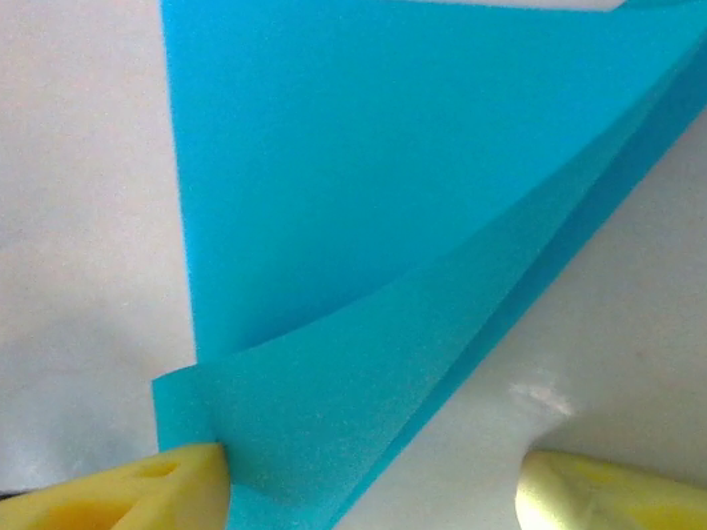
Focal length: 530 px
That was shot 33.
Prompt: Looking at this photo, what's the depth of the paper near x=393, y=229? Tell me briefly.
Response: Roughly 78 mm.

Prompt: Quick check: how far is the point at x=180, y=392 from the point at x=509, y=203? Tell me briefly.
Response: Just about 72 mm.

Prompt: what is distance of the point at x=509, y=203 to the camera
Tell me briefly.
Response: Close to 69 mm.

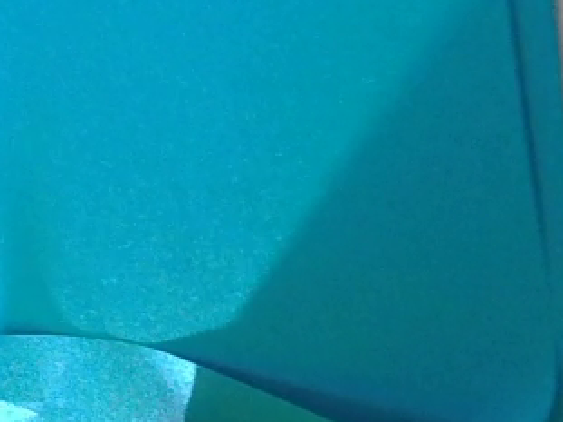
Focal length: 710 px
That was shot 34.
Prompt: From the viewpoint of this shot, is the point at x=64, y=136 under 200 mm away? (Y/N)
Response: Y

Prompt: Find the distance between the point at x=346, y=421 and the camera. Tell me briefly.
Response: 72 mm, roughly.

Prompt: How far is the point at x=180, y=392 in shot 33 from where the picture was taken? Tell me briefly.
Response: Approximately 102 mm.

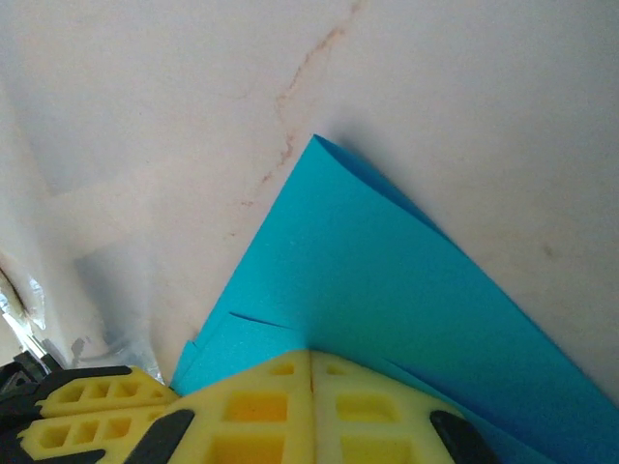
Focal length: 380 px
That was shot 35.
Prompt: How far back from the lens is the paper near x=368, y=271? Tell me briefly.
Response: About 69 mm from the camera.

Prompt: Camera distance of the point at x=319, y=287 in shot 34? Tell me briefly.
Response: Roughly 68 mm from the viewpoint.

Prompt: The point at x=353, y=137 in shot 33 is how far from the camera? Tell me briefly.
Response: Close to 78 mm.

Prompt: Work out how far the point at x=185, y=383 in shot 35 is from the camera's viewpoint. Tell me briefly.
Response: Somewhere near 165 mm.

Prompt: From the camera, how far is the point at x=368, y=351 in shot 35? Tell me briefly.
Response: Roughly 78 mm.

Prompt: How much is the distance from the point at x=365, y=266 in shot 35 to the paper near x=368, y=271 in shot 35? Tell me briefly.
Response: I'd say 1 mm.

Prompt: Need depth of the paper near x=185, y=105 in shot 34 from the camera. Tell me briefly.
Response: 70 mm or so.

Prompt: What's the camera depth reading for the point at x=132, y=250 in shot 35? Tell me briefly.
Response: 139 mm, roughly.

